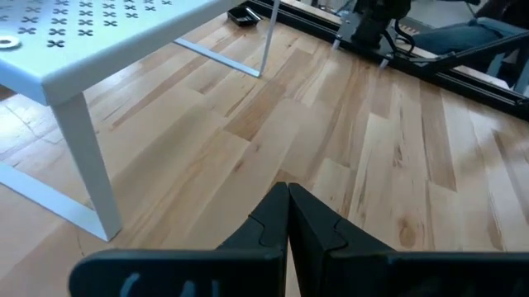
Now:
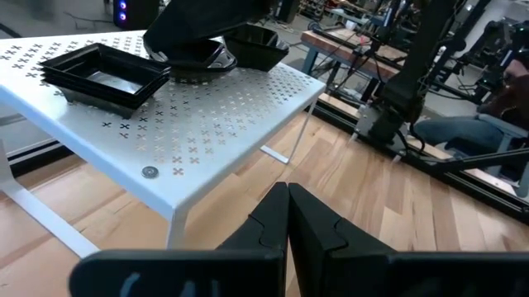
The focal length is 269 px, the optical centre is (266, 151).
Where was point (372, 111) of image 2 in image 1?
[356, 16]
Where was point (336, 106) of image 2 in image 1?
[316, 14]
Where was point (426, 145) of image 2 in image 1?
[417, 48]
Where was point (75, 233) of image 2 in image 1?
[9, 169]
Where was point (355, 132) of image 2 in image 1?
[336, 39]
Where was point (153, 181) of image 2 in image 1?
[11, 54]
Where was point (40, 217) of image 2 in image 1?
out of view
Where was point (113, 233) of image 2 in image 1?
[55, 163]
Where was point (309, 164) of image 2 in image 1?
[285, 76]
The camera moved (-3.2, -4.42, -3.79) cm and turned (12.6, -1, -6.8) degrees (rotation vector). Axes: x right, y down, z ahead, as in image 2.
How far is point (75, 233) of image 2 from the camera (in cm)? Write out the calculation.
Same point in image 1: (9, 169)
Lens distortion: small
Without the rotation = (9, 169) rotated by (-12.6, 1, 6.8) degrees = (7, 198)
Parallax in x = 7 - 75 = -68 px
Pixels from centre = 7 - 266 = -259 px
Depth = (focal length * move right - pixels from centre * move ahead) / parallax = (269 * (-3.2) - (-259) * (-3.79)) / (-68) = (-860.8 - 981.61) / (-68) = -1842.41 / (-68) = 27.1 cm
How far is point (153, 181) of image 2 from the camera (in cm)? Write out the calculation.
Same point in image 1: (11, 54)
Lens distortion: small
Without the rotation = (11, 54) rotated by (-12.6, 1, 6.8) degrees = (44, 91)
Parallax in x = 44 - 153 = -109 px
Pixels from centre = 44 - 266 = -222 px
Depth = (focal length * move right - pixels from centre * move ahead) / parallax = (269 * (-3.2) - (-222) * (-3.79)) / (-109) = (-860.8 - 841.38) / (-109) = -1702.18 / (-109) = 15.6 cm
